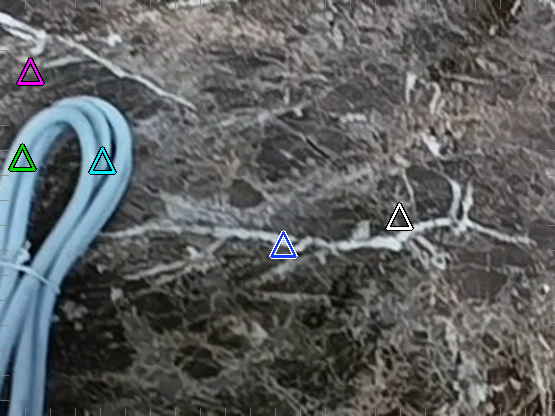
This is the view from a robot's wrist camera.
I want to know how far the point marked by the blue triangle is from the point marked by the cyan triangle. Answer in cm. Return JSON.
{"value_cm": 9.2}
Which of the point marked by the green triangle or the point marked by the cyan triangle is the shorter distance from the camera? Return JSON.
{"value": "point marked by the green triangle"}
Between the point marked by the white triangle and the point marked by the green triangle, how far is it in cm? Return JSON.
{"value_cm": 18.3}
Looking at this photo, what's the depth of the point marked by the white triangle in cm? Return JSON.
{"value_cm": 31.3}
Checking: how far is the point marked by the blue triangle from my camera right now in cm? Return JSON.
{"value_cm": 29.1}
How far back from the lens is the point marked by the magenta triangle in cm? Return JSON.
{"value_cm": 30.6}
